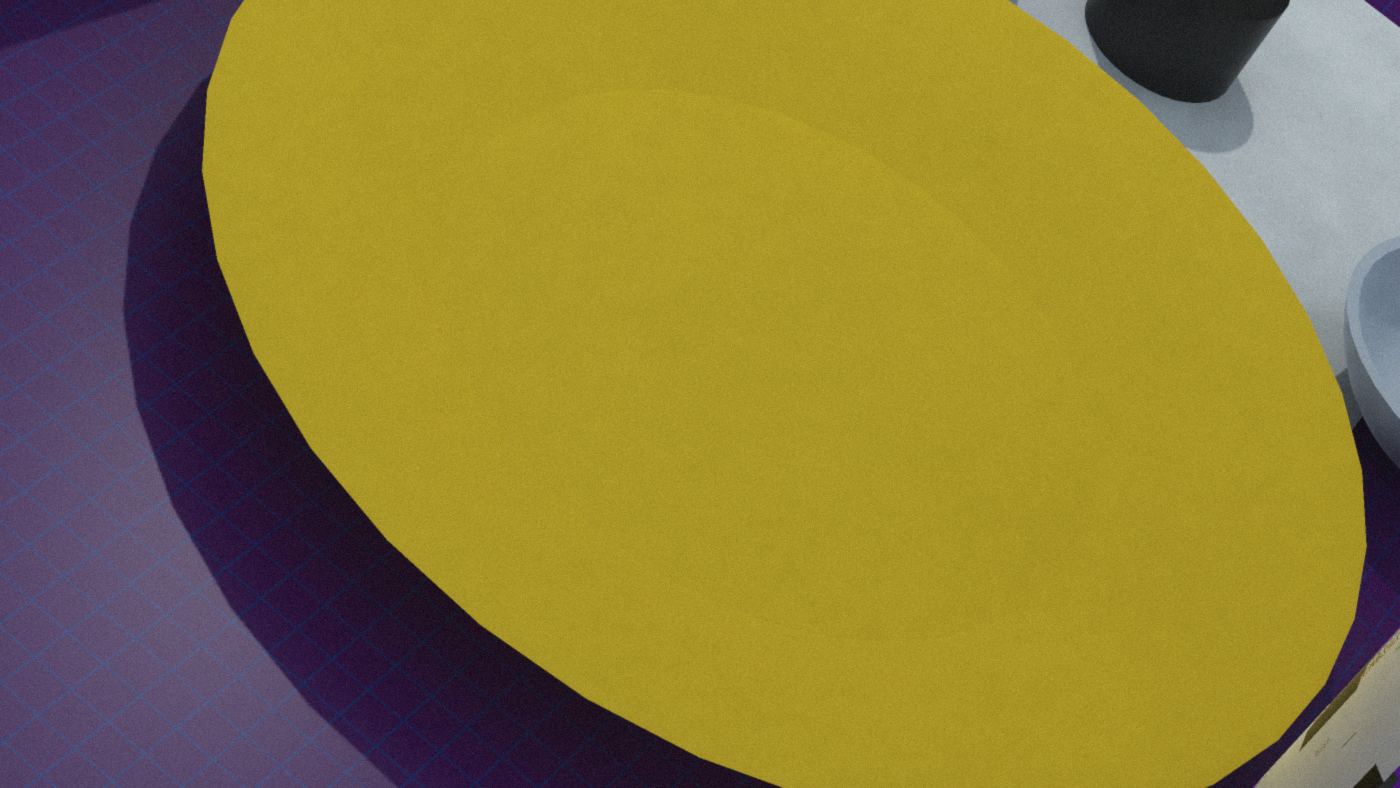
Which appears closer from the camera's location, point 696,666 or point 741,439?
point 696,666

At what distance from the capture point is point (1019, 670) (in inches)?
25.30

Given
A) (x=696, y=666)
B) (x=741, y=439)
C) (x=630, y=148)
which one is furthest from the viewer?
(x=630, y=148)

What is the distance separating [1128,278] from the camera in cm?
73.4

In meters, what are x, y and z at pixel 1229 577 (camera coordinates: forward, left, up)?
(0.677, -0.109, -0.038)

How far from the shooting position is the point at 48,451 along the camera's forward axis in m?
0.590

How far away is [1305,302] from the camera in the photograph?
2.542 feet

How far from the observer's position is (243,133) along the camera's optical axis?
0.633m

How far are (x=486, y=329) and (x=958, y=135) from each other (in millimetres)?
146

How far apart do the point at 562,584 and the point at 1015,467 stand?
12.6 centimetres

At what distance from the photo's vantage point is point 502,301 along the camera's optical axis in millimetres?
657

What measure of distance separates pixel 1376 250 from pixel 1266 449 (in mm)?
75

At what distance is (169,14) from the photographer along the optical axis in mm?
679

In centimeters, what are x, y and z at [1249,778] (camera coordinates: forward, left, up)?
(66.2, -11.1, -7.7)

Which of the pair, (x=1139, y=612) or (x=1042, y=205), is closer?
(x=1139, y=612)

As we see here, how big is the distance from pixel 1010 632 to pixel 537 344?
110mm

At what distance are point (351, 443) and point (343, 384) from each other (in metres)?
0.017

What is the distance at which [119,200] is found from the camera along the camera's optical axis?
0.638 m

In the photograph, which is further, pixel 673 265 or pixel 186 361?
pixel 673 265

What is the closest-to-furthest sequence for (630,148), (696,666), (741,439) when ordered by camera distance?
1. (696,666)
2. (741,439)
3. (630,148)

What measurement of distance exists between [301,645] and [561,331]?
0.103m

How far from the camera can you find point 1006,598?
2.167 feet

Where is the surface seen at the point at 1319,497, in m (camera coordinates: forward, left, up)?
(0.696, -0.131, -0.022)
